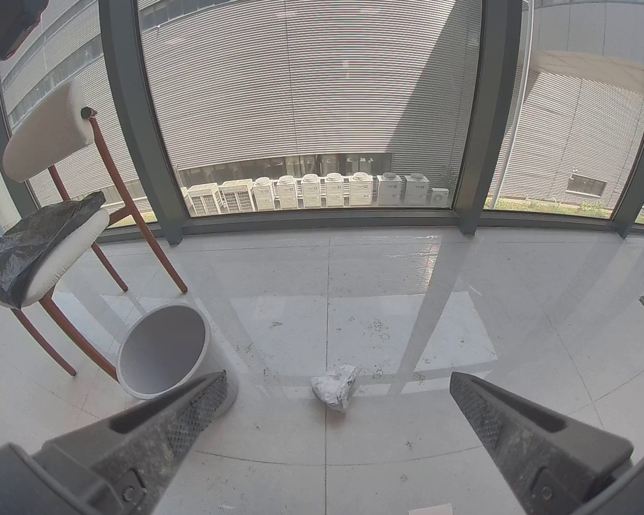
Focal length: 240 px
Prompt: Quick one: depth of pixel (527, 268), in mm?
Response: I'd say 810 millimeters.

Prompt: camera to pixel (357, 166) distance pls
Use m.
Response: 1.027 meters, roughly.

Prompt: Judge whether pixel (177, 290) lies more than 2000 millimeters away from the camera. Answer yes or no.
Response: no

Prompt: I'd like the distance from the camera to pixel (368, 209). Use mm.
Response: 1138 millimeters from the camera.

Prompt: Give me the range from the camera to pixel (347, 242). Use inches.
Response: About 40.6 inches from the camera.

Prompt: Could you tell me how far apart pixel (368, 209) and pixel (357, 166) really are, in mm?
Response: 221 millimeters

